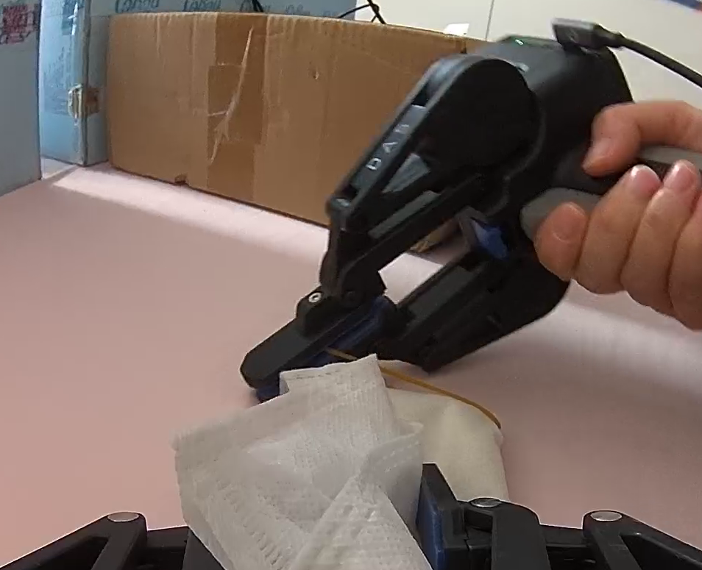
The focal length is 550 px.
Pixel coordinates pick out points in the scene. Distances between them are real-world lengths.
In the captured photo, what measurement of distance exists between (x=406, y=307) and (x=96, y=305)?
0.152 metres

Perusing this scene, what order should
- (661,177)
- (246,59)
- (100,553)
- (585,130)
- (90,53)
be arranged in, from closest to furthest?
(100,553) → (661,177) → (585,130) → (246,59) → (90,53)

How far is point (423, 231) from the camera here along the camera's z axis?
0.644ft

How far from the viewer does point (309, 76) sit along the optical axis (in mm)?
329

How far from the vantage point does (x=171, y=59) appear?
1.236 feet

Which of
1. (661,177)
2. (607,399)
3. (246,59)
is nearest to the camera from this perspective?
(661,177)

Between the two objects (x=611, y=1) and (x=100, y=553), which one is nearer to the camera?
(x=100, y=553)

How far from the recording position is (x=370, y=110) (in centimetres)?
32.1

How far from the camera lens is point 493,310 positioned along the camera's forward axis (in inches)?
8.93

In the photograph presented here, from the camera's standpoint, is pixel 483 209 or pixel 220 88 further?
pixel 220 88

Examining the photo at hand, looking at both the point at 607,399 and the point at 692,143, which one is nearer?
the point at 692,143

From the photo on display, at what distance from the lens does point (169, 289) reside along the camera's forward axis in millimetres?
274

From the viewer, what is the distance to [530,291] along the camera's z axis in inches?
8.98

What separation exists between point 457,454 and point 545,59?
15.6 centimetres

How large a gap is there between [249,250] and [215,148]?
11.0 centimetres

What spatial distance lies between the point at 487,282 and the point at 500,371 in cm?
4.7

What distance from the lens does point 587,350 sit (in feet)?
0.878

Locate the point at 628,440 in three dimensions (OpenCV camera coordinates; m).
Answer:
(0.119, 0.064, 0.206)

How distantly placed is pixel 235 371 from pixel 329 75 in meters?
0.197

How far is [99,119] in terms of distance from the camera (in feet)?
1.452

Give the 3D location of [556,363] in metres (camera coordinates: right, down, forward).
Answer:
(0.101, 0.037, 0.254)

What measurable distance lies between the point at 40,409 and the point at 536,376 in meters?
0.213

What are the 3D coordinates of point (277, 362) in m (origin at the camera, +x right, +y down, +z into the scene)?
(-0.027, 0.028, 0.199)
